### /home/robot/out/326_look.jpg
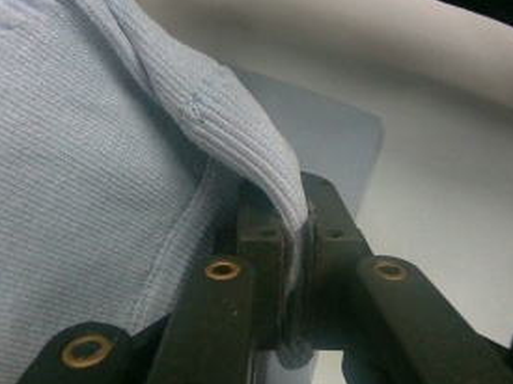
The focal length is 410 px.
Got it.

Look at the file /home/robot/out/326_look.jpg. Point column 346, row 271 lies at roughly 83 millimetres from the camera.
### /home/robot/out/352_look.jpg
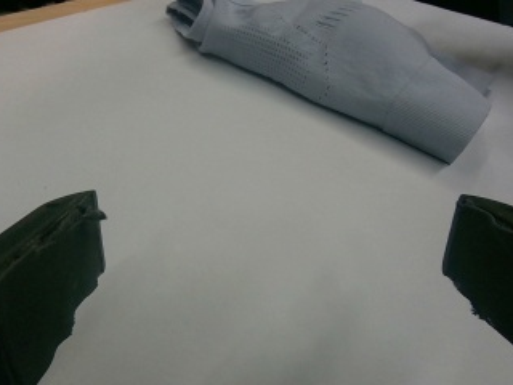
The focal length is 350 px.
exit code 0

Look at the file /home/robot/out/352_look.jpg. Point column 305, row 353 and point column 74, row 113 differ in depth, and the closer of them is point column 305, row 353.
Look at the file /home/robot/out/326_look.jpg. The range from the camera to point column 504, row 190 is 168 millimetres.
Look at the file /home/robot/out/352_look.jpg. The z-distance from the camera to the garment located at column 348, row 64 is 268 millimetres.
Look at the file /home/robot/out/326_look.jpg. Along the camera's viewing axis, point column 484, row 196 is 165 millimetres out.
